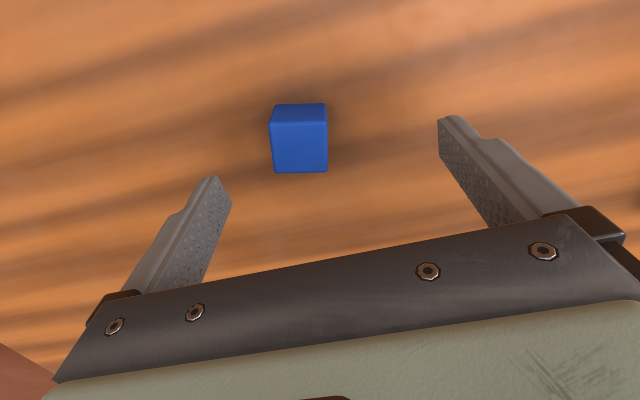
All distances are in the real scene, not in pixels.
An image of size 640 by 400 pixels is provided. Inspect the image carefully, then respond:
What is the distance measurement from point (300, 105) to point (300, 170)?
3.7 cm

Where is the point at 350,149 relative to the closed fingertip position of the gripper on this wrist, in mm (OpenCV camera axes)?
(17, -14, 38)

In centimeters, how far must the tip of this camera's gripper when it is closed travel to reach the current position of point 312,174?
4.9

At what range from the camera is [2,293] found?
274 millimetres

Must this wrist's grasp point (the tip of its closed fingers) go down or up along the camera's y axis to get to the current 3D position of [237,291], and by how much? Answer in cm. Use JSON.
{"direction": "down", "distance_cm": 3.8}

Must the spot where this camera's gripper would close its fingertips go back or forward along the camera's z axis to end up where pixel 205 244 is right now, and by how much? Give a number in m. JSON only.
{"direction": "back", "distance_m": 0.021}

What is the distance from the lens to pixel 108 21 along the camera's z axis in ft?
0.485

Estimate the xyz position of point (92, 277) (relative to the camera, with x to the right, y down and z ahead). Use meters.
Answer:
(-0.200, 0.068, 0.262)

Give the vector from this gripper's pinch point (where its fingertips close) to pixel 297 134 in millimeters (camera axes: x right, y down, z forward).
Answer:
(-14, -16, 0)

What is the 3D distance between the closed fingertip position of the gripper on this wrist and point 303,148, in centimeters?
1.5

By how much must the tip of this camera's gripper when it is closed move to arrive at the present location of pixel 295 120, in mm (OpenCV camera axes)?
(-15, -22, -2)

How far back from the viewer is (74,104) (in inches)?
6.77

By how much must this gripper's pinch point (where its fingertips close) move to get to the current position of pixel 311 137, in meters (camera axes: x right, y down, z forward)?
(-0.007, -0.014, 0.001)

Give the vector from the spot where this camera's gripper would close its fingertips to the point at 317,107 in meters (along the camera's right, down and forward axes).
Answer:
(-0.004, -0.033, 0.013)

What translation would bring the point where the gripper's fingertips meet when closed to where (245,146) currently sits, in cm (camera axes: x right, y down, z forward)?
(-5.0, -1.6, 3.6)

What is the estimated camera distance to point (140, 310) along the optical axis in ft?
0.233

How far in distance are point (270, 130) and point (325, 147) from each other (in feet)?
0.096

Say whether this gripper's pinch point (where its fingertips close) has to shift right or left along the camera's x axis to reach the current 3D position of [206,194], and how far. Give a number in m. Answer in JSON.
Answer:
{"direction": "left", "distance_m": 0.056}

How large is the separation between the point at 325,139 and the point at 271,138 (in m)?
0.028

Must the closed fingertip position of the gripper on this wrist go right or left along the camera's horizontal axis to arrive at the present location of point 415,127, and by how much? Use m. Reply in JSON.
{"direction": "right", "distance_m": 0.055}
